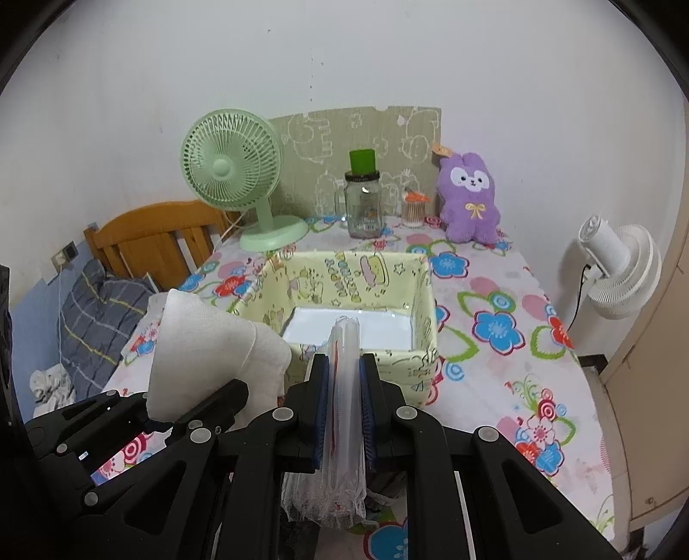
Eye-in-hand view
Operator: For my depth test, please say which of pixel (132, 175) and pixel (183, 116) is the farther object.
Robot: Pixel (132, 175)
Operator: Taking 8 in as the threshold, is pixel (233, 142) beyond it from the camera? Reply YES or NO.
Robot: YES
Operator: Does pixel (499, 101) lie beyond 30 in of the camera? Reply YES or NO.
Robot: NO
Operator: Give me the range from the camera to pixel (237, 282).
Robot: 18.7 in
Operator: What is the distance between the camera and pixel (301, 148)?
Robot: 23.0 in
